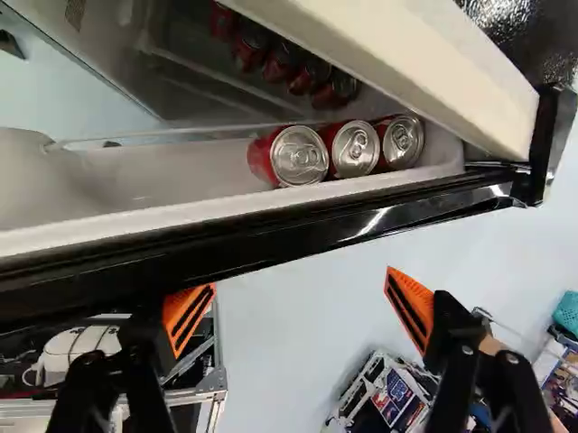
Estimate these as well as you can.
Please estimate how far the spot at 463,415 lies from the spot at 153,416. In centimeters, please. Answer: 11.7 centimeters
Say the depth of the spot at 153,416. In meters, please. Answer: 0.079 meters
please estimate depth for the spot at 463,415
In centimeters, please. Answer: 7.9 centimeters
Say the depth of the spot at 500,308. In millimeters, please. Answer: 2122 millimeters
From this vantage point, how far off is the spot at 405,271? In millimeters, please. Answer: 1420 millimeters
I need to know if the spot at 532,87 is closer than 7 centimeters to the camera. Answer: no
